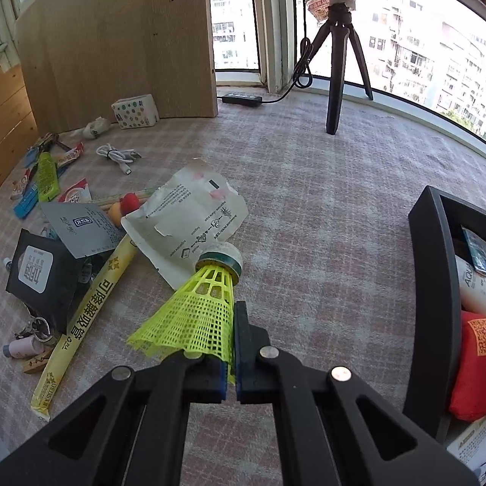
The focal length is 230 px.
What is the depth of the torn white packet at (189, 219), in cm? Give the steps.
True span ≈ 9.1 cm
Edge pixels: (147, 256), (230, 185)
Apparent span = √((230 - 147)² + (256 - 185)²) = 109 px
Distance from the camera = focal length × true span / apparent span = 230 × 9.1 / 109 = 19.2 cm
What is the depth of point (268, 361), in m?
0.07
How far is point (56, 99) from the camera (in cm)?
33.7
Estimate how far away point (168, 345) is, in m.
0.08
